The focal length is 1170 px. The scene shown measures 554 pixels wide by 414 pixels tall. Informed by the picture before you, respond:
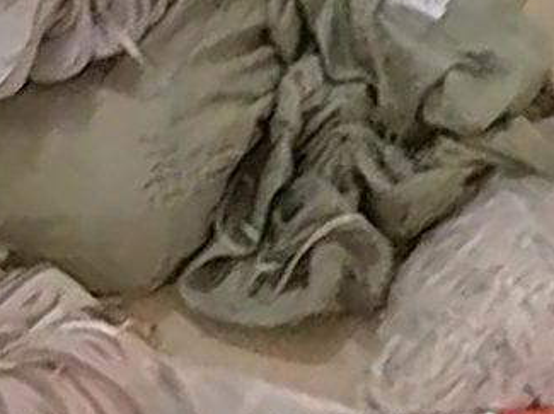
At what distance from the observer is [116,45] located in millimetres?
1228

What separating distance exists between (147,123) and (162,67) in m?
0.082

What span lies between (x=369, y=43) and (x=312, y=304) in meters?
0.356

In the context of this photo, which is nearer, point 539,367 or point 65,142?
point 539,367

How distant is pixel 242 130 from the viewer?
1247 mm

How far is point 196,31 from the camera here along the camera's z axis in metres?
1.324

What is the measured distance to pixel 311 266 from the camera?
3.961 ft

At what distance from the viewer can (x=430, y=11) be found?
4.638 ft

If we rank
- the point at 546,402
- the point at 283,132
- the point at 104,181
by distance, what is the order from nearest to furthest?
the point at 546,402, the point at 104,181, the point at 283,132

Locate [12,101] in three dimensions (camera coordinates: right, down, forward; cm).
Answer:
(-27.4, -11.0, 120.6)

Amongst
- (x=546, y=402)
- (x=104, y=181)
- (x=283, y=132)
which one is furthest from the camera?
(x=283, y=132)

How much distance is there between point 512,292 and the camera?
1.106 m

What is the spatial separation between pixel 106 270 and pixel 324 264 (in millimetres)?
228

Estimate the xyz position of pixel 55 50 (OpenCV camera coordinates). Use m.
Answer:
(-0.232, -0.164, 1.217)

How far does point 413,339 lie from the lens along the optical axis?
111.4 cm

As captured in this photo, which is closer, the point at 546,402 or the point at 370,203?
the point at 546,402

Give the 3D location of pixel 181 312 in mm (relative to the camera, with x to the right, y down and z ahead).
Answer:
(-103, 113, 1268)

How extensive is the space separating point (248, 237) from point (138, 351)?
0.910ft

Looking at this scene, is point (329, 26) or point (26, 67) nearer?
point (26, 67)

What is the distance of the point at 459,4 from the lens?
4.774 feet

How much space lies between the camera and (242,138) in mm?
1236

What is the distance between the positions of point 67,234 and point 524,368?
0.461 metres

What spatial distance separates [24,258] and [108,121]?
0.540 feet
